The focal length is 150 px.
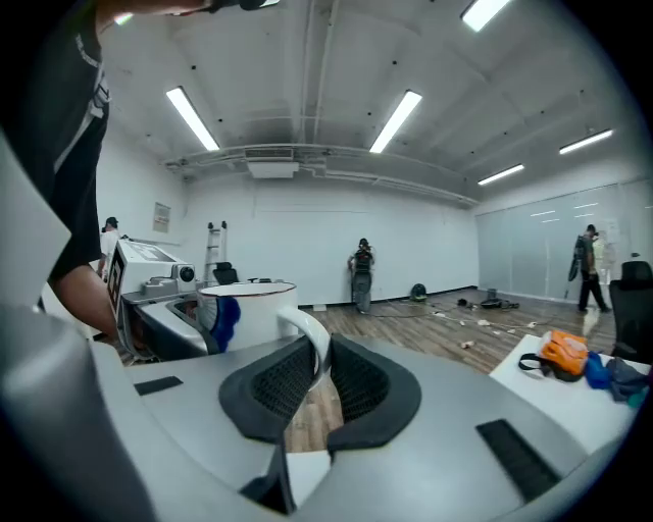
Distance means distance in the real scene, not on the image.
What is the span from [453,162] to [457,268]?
3136 mm

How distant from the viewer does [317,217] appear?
3402mm

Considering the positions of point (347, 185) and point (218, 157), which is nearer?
point (218, 157)

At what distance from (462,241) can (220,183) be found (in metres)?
6.936

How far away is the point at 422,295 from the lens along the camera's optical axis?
3.401 m

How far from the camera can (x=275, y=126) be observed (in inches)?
90.50

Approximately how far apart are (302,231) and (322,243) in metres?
0.516

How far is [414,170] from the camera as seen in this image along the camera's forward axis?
3326mm

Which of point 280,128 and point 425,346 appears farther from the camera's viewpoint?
point 280,128

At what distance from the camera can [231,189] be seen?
3.143m

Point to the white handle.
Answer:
(319, 334)

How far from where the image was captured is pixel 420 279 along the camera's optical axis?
12.066 feet

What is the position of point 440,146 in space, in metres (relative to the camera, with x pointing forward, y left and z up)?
(2.774, -2.859, 2.752)

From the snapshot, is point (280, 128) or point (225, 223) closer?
point (280, 128)

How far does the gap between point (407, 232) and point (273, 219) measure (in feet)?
10.762

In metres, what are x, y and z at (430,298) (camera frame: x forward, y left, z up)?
(3.444, -2.711, -1.045)

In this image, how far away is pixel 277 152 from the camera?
243.3 centimetres

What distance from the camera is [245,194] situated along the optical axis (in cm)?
319.1
